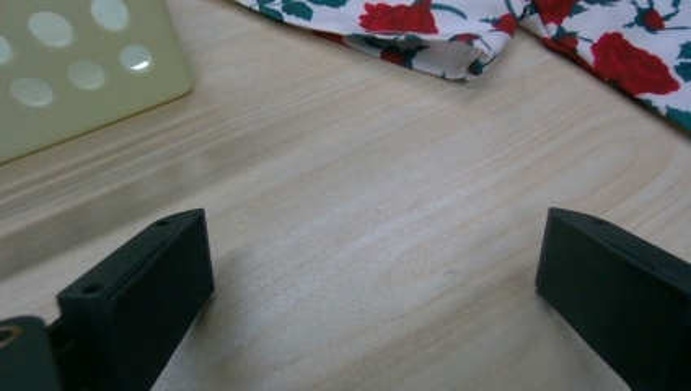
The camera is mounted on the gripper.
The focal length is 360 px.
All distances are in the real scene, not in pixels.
The direct distance between pixel (375, 341) and pixel (144, 80) works out to 11.1 cm.
The vector from pixel (380, 266) to pixel (506, 119) has a length of 7.5 cm.
A straight line from pixel (504, 349) to pixel (364, 325) would be 3.6 cm long.
Between pixel (506, 119) and pixel (375, 341), the one more in the foreground is pixel (375, 341).
